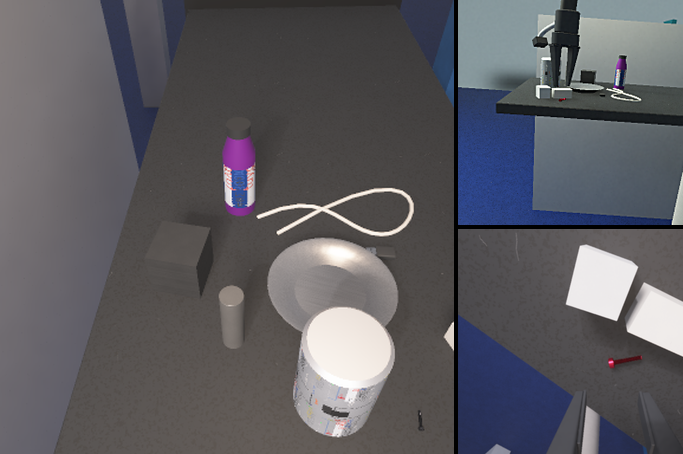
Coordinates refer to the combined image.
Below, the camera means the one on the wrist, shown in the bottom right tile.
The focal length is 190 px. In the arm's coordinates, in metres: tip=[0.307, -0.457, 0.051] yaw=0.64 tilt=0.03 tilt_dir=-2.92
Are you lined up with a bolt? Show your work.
Bolt: pixel (622, 361)
Going straight down, the gripper lands at: (611, 367)
Error right in the image ≈ 0.009 m
Error up in the image ≈ 0.006 m
Image right, in the arm's axes = (cos(yaw), sin(yaw)) = (cos(0.64), sin(0.64)) = (0.802, 0.597)
Image up, in the arm's axes = (-sin(yaw), cos(yaw)) = (-0.597, 0.802)
Move = error right × image right + error up × image up = 0.009 × (0.802, 0.597) + 0.006 × (-0.597, 0.802) = (0.004, 0.010) m
New position = tip + move = (0.307, -0.457) + (0.004, 0.010) = (0.311, -0.447) m
Distance to move = √(0.004² + 0.010²) = 0.011 m
Lined up (within 0.02 m)? 0.011 < 0.02, so yes
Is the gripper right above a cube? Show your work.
Cube: pixel (601, 282)
Going straight down, the gripper lands at: (611, 367)
Error right in the image ≈ -0.010 m
Error up in the image ≈ 0.077 m
Image right, in the arm's axes = (cos(yaw), sin(yaw)) = (cos(0.64), sin(0.64)) = (0.802, 0.597)
Image up, in the arm's axes = (-sin(yaw), cos(yaw)) = (-0.597, 0.802)
Move = error right × image right + error up × image up = -0.010 × (0.802, 0.597) + 0.077 × (-0.597, 0.802) = (-0.054, 0.056) m
New position = tip + move = (0.307, -0.457) + (-0.054, 0.056) = (0.253, -0.401) m
Distance to move = √((-0.054)² + 0.056²) = 0.078 m
Lined up (within 0.02 m)? 0.078 ≥ 0.02, so no
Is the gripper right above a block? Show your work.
Block: pixel (671, 323)
Going straight down, the gripper lands at: (611, 367)
Error right in the image ≈ 0.038 m
Error up in the image ≈ 0.050 m
Image right, in the arm's axes = (cos(yaw), sin(yaw)) = (cos(0.64), sin(0.64)) = (0.802, 0.597)
Image up, in the arm's axes = (-sin(yaw), cos(yaw)) = (-0.597, 0.802)
Move = error right × image right + error up × image up = 0.038 × (0.802, 0.597) + 0.050 × (-0.597, 0.802) = (0.001, 0.063) m
New position = tip + move = (0.307, -0.457) + (0.001, 0.063) = (0.308, -0.394) m
Distance to move = √(0.001² + 0.063²) = 0.063 m
Lined up (within 0.02 m)? 0.063 ≥ 0.02, so no
